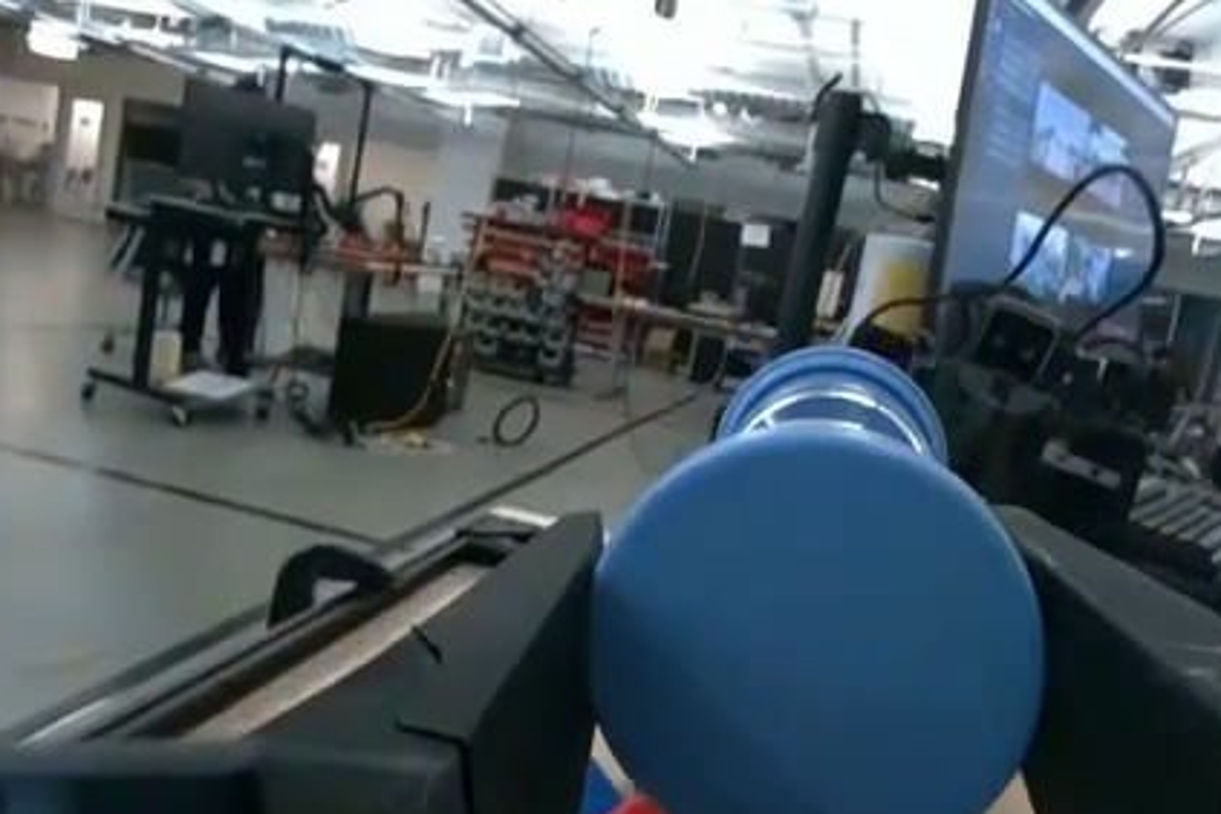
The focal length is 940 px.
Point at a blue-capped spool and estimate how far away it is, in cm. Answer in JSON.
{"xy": [815, 633], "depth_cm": 8.3}
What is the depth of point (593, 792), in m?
0.468
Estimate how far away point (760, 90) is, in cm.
542.2
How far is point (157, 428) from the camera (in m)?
3.814
